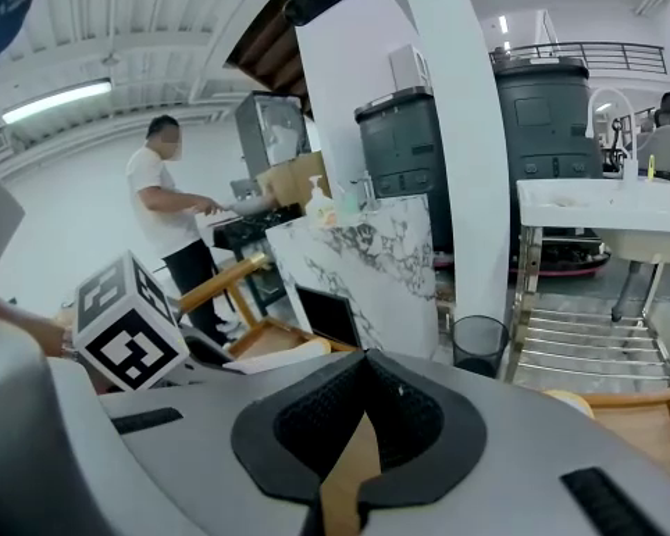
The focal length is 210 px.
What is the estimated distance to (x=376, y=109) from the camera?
36.76 inches

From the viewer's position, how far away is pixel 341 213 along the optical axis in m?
0.867

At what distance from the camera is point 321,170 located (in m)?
1.334

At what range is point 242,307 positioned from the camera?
410 millimetres

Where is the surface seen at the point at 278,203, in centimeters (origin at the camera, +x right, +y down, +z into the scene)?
(-41.7, -46.3, 148.2)

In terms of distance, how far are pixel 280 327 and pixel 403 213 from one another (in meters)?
0.471

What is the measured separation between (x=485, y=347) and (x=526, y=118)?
1.009 m

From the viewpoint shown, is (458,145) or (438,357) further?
(438,357)

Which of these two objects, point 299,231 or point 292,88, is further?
point 292,88

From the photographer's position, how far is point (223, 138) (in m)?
2.927

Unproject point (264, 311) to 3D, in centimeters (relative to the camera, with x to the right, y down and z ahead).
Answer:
(-42.5, 26.5, 125.8)

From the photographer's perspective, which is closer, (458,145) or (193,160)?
(458,145)

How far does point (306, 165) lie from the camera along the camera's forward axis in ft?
4.149

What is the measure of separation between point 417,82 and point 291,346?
7.580 feet

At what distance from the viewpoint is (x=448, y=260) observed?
1.039 m

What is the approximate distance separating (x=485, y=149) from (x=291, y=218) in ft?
3.630

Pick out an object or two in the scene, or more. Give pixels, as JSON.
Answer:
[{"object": "white shirt", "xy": [164, 227]}]

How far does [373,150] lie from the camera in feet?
3.579
